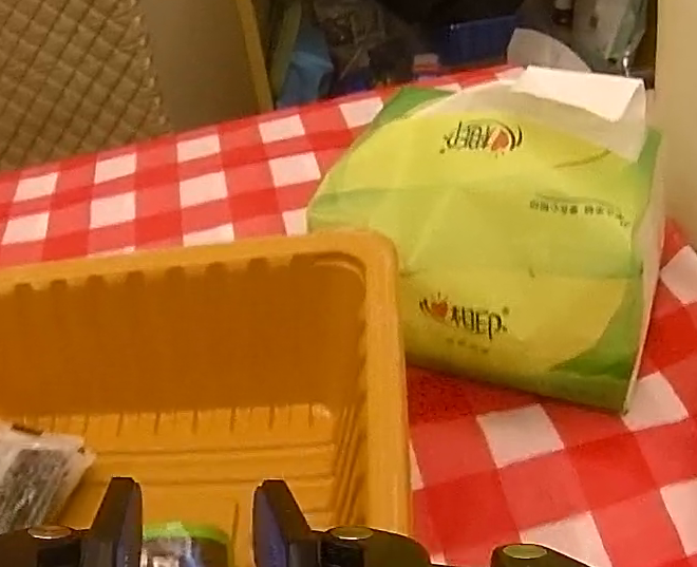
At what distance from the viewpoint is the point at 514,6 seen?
3.684 feet

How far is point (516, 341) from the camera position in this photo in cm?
28.3

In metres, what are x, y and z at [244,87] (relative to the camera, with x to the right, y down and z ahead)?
(-0.170, -0.335, 1.309)

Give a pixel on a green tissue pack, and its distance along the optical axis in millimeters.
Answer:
(515,256), 276 millimeters

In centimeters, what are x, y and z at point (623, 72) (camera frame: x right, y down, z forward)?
(40.6, -30.1, 106.8)

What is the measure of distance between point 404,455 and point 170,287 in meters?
0.13

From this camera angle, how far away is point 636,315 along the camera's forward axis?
26.2cm

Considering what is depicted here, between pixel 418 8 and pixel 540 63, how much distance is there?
21.6cm

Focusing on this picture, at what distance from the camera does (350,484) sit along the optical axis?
249 mm

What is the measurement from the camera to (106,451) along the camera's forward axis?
30.8 cm

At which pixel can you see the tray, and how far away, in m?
(135, 287), 0.299 m

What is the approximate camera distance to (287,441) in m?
0.30

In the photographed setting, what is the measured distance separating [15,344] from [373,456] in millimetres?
177

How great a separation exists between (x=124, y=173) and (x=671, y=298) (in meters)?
0.34

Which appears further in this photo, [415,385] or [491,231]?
[415,385]

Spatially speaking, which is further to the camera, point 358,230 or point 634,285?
point 358,230

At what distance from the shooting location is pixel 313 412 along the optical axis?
1.038 feet

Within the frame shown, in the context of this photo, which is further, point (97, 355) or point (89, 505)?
point (97, 355)

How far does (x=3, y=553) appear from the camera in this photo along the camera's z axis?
0.270 feet
